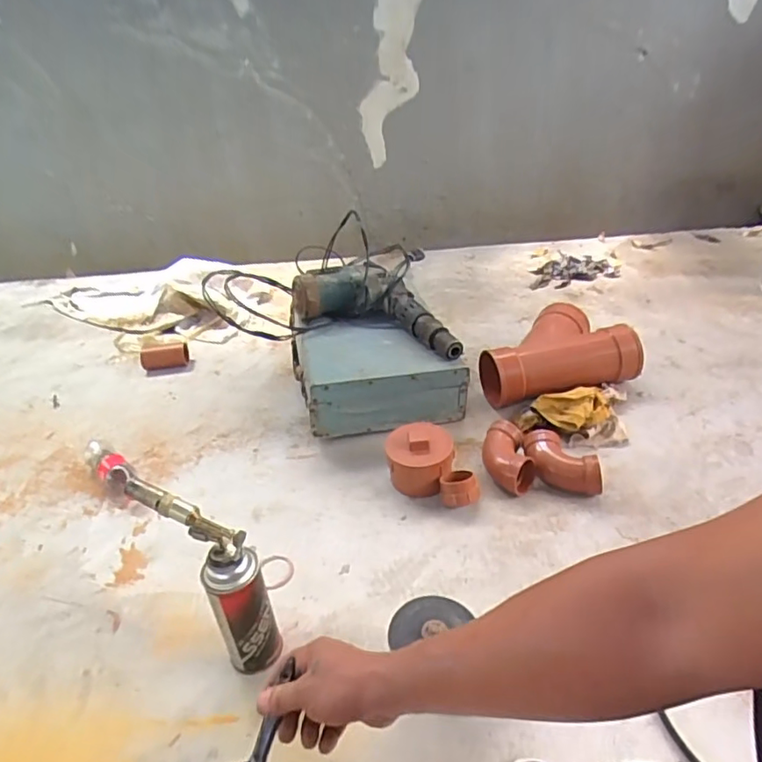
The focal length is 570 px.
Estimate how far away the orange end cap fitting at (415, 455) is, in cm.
94.4
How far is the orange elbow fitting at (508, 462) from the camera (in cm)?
95.0
